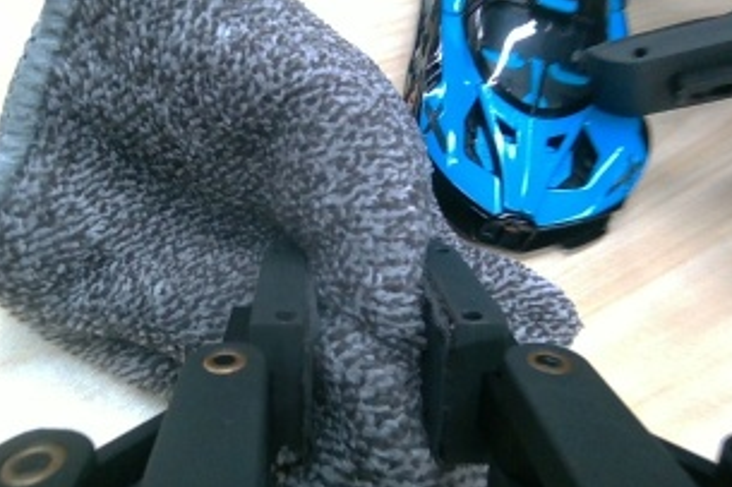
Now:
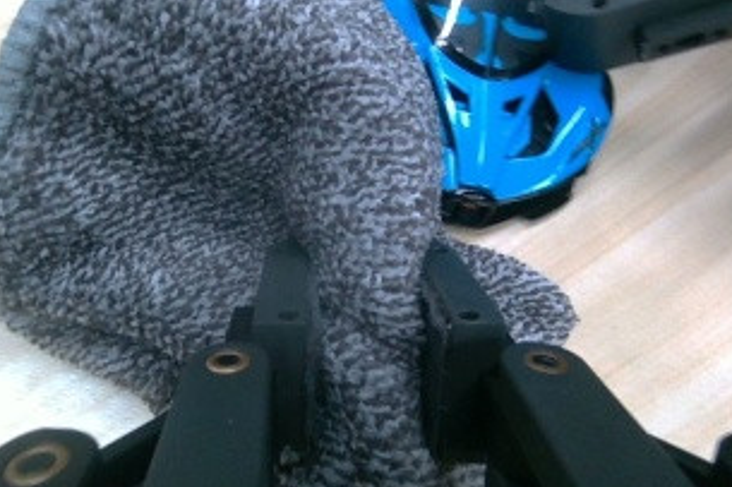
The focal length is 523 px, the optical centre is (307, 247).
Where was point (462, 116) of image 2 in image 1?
[509, 148]
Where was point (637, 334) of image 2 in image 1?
[669, 366]
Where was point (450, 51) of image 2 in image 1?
[499, 90]
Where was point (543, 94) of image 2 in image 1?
[584, 134]
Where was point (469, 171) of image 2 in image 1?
[513, 198]
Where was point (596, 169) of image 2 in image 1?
[633, 208]
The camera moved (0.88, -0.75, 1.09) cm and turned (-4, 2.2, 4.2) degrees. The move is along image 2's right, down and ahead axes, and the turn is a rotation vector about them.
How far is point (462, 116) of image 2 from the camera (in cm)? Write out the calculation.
In image 1: (509, 148)
Lens distortion: small
With the camera's turn undone = (509, 148) rotated by (4, -2.2, -4.2) degrees = (480, 97)
Parallax in y = 97 - 116 = -19 px
Pixels from centre = 97 - 247 = -150 px
Depth = (focal length × move down - pixels from centre × move ahead) / parallax = (523 × (-0.75) - (-150) × 1.09) / (-19) = (-392.25 - (-163.5)) / (-19) = -228.75 / (-19) = 12.0 cm
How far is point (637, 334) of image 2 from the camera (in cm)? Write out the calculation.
In image 1: (669, 366)
Lens distortion: small
With the camera's turn undone = (669, 366) rotated by (4, -2.2, -4.2) degrees = (642, 301)
Parallax in y = 301 - 334 = -33 px
Pixels from centre = 301 - 247 = 54 px
Depth = (focal length × move down - pixels from centre × move ahead) / parallax = (523 × (-0.75) - 54 × 1.09) / (-33) = (-392.25 - 58.86) / (-33) = -451.11 / (-33) = 13.7 cm
